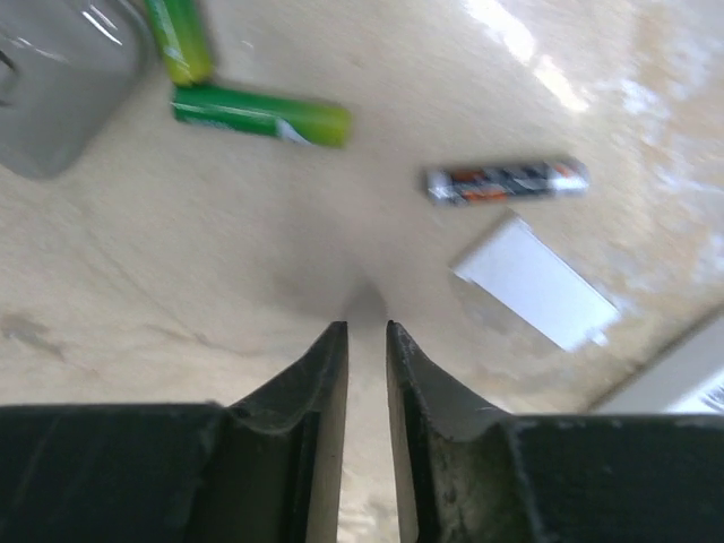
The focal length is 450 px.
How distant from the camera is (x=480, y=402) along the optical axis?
8.1 cm

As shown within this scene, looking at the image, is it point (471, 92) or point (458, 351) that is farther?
point (458, 351)

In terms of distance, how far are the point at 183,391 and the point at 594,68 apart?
0.575 ft

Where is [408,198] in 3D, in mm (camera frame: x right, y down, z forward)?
(11, -23, 131)

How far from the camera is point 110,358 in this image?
163mm

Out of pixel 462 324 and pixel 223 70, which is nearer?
pixel 223 70

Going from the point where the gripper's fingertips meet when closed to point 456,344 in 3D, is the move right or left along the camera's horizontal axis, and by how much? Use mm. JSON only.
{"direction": "right", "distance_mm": 33}

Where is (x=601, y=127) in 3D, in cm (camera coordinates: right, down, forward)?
(6.3, -4.1, 12.1)

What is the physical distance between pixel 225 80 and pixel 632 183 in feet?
0.386

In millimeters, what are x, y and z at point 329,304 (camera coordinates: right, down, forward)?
(-14, 9, 152)

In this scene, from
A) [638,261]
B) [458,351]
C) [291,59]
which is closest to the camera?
[291,59]

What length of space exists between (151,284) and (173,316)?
1.4cm

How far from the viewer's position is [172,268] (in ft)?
0.465

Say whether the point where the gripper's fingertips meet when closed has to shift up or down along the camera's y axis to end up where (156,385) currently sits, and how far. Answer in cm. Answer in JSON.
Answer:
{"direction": "down", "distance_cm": 2.4}

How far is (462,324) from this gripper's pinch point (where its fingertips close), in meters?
0.036

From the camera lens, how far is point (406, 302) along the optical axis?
153 mm

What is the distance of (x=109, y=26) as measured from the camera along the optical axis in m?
0.090

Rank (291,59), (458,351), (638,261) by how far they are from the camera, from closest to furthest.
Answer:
(291,59) → (638,261) → (458,351)

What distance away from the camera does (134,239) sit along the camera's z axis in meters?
0.135

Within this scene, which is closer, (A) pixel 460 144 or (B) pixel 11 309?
(A) pixel 460 144

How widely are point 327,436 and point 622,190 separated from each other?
113mm

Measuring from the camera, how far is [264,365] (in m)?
0.168

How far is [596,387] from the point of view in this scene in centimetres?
18.2

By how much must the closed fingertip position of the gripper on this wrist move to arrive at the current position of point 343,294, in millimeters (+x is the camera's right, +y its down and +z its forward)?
(-8, -12, 1)

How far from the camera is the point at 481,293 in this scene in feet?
0.499

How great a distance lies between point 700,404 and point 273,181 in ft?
0.543

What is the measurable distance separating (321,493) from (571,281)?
0.380ft
